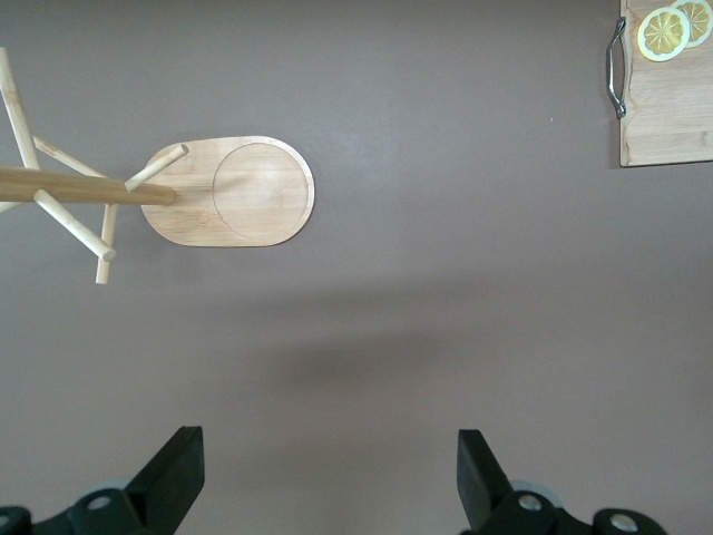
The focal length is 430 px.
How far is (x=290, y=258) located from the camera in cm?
55.7

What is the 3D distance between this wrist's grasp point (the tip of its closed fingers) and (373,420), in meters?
0.453

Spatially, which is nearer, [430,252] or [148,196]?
[148,196]

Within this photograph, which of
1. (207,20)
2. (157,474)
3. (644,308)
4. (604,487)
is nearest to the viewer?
(157,474)

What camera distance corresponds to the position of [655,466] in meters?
0.616

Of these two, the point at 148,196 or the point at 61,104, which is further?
the point at 61,104

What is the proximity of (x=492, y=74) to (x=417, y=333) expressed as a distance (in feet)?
1.121

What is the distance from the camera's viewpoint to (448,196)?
21.68 inches

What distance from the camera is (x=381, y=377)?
1.917ft

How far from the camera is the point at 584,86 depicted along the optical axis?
53.5 centimetres

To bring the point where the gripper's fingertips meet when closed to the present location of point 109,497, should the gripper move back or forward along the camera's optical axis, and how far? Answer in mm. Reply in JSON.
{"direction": "back", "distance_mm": 59}

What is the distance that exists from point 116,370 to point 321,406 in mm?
278

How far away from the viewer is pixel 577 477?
61.5 centimetres

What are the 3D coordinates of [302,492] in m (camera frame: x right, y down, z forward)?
(-0.081, 0.311, 0.607)

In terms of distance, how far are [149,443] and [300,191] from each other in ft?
1.320

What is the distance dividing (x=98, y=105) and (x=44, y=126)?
0.073 metres

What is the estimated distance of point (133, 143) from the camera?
1.740ft

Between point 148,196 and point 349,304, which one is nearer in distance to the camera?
point 148,196

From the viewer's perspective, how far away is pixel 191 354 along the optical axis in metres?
0.573

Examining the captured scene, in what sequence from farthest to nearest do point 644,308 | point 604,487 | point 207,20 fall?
1. point 604,487
2. point 644,308
3. point 207,20

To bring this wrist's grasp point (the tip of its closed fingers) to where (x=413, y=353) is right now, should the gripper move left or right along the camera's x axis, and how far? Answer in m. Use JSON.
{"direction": "right", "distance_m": 0.083}

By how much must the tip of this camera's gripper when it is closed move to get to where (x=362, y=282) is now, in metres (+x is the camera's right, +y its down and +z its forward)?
(0.014, -0.049, 0.400)

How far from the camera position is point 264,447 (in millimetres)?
595

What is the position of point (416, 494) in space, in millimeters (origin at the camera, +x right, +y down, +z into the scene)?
(80, 317, 612)

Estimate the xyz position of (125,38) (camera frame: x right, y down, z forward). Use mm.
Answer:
(-282, -280, 513)

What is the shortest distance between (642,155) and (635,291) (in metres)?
0.178

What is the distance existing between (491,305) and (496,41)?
1.085ft
